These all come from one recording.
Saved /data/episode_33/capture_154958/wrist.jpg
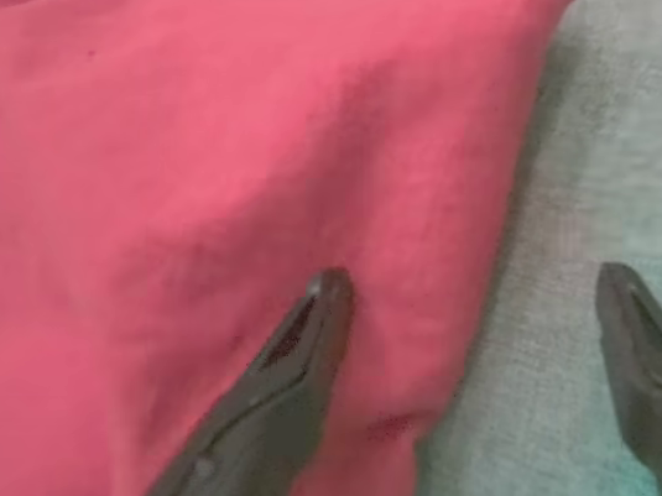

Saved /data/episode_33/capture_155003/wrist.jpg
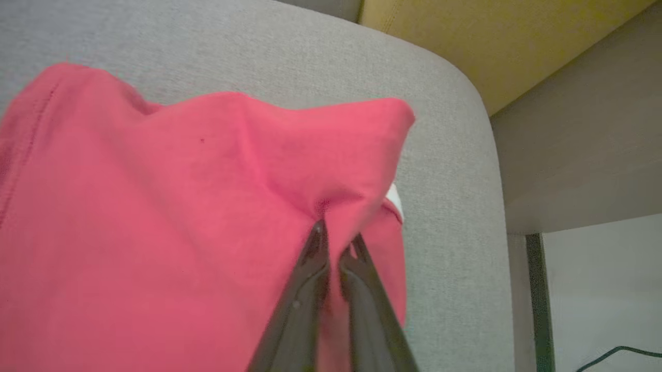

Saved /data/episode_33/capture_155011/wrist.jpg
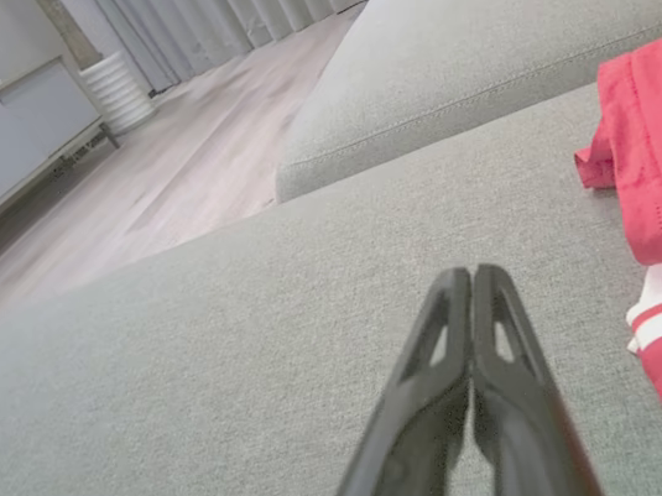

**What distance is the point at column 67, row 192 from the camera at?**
The camera is 300.4 centimeters from the point at column 67, row 192.

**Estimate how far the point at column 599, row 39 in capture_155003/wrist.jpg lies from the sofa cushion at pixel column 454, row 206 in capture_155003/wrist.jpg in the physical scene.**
Roughly 31.7 centimeters in a straight line.

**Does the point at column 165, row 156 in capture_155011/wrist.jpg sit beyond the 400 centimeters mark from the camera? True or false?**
false

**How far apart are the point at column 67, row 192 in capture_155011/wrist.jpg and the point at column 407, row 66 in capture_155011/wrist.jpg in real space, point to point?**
Roughly 260.0 centimeters in a straight line.

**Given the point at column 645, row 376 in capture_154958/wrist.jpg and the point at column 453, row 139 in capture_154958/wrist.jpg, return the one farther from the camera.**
The point at column 453, row 139 in capture_154958/wrist.jpg is the more distant one.

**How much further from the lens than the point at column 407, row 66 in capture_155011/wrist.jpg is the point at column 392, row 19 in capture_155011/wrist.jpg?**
I'd say 21.8 centimeters.

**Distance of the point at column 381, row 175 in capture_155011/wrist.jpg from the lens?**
45.3 centimeters.

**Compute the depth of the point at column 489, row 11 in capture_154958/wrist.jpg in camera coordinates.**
Somewhere near 10.1 centimeters.

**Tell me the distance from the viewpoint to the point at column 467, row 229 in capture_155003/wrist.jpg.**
Maybe 22.7 centimeters.

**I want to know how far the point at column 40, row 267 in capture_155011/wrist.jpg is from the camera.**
Estimated at 220.5 centimeters.

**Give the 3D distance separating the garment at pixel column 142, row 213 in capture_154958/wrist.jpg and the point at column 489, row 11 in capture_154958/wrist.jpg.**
Approximately 7.1 centimeters.

